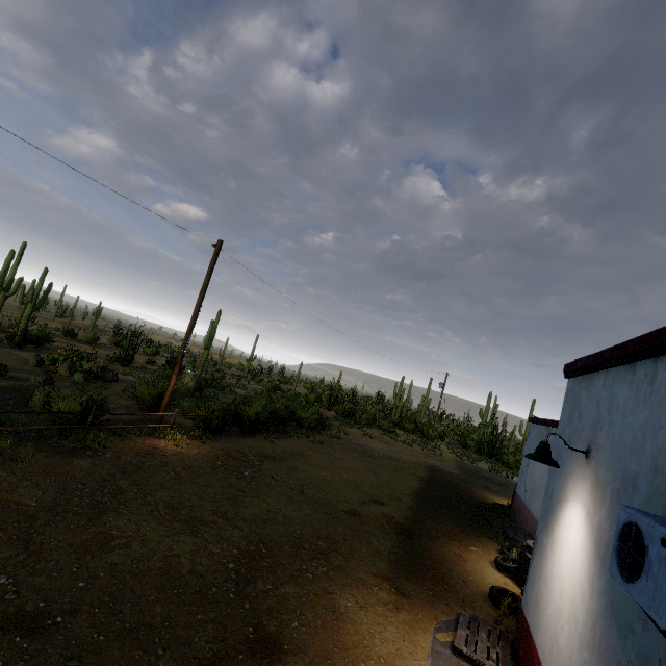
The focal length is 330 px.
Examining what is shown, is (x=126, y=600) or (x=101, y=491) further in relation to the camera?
(x=101, y=491)

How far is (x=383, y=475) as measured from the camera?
14.6 meters

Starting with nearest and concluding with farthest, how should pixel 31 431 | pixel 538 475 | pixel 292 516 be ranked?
pixel 292 516 → pixel 31 431 → pixel 538 475

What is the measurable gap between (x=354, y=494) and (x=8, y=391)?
14.0m

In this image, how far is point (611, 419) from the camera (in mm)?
4152

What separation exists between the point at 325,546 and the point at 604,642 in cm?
513

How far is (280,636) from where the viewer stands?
15.3 feet

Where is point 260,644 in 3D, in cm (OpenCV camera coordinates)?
(-96, 414, 443)

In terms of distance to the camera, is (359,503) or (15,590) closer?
(15,590)

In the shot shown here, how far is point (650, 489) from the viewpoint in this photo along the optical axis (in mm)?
3070

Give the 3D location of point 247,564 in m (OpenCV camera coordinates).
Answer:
(-1.52, 4.11, 5.91)

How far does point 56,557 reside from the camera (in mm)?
4918

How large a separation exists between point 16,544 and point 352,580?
5.51 metres

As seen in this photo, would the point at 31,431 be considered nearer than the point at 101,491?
No

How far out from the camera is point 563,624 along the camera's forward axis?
4086 millimetres

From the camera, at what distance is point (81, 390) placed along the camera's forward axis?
1062cm

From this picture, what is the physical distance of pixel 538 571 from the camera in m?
5.32

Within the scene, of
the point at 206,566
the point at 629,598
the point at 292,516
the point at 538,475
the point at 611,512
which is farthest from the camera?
the point at 538,475

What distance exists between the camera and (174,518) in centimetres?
673

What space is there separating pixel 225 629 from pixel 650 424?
5686 millimetres

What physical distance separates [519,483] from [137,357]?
1947 inches

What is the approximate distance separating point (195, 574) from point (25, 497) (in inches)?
145

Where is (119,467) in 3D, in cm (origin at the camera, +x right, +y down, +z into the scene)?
(-548, 346, 854)
